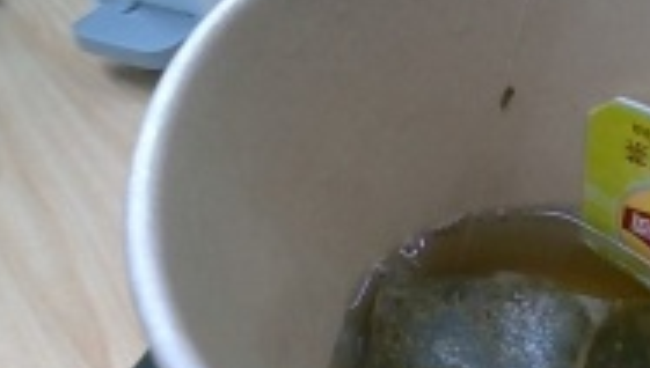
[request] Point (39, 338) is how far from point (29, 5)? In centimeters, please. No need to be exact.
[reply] Somewhere around 27 cm.
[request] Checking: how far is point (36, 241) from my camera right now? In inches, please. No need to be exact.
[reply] Looks like 14 in.
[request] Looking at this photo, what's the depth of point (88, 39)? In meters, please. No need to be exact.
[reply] 0.42 m.
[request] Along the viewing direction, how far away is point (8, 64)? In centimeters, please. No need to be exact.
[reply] Roughly 47 cm from the viewpoint.
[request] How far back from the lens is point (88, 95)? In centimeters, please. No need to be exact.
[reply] Maybe 44 cm.
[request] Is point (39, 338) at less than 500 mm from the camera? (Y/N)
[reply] Y.
